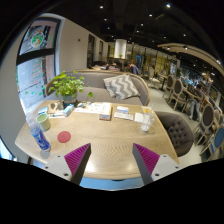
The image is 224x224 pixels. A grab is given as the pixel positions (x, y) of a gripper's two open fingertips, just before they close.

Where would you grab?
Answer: [[142, 117], [155, 120]]

